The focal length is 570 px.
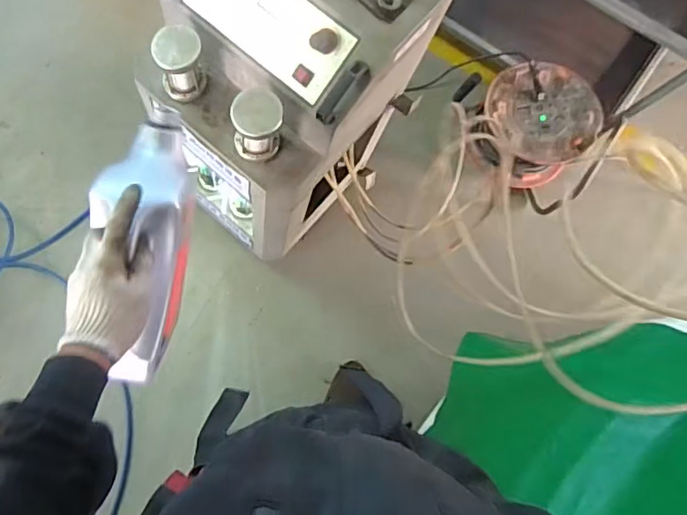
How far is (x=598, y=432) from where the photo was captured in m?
0.943

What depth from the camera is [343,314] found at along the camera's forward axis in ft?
5.374

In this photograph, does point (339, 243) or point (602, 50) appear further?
point (602, 50)

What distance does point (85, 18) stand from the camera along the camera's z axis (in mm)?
1760

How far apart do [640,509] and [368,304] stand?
0.837m

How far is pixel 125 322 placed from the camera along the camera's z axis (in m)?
0.553

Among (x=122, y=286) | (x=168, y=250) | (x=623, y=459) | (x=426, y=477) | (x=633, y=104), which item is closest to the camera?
(x=426, y=477)

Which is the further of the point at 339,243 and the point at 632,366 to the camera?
the point at 339,243

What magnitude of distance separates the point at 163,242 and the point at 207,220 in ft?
3.348

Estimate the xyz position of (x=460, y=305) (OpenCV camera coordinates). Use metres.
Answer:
(0.257, 0.108, 1.424)

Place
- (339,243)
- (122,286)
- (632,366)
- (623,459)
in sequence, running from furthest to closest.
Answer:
1. (339,243)
2. (632,366)
3. (623,459)
4. (122,286)

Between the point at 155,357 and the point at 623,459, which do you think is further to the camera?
the point at 623,459

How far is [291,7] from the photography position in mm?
870

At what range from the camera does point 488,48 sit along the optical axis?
1.803 meters

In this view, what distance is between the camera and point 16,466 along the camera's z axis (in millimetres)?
408

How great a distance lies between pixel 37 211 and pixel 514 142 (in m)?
1.384

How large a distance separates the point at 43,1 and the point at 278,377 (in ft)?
4.954

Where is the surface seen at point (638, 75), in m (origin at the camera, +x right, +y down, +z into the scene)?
(0.831, -0.542, 1.818)

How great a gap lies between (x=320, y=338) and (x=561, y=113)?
0.909 meters

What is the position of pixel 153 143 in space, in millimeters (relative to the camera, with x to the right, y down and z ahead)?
(-248, -148, 690)

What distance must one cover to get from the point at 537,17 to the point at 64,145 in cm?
157.9

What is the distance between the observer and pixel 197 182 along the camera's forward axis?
143.4 cm

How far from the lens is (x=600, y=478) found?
2.980 ft
